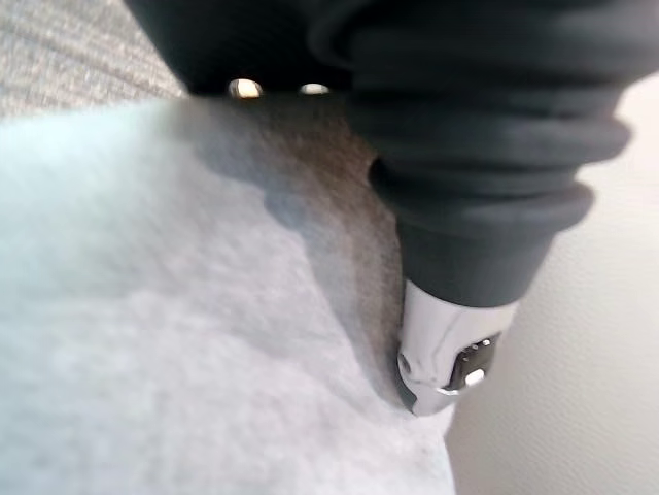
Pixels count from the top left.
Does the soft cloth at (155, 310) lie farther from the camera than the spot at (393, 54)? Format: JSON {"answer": true}
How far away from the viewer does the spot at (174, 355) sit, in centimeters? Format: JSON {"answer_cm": 8.7}
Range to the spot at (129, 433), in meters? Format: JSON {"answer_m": 0.080}
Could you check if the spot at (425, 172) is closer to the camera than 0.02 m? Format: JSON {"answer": false}
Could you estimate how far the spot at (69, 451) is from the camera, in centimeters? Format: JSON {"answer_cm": 7.6}
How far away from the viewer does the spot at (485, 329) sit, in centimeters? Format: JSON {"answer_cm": 8.1}
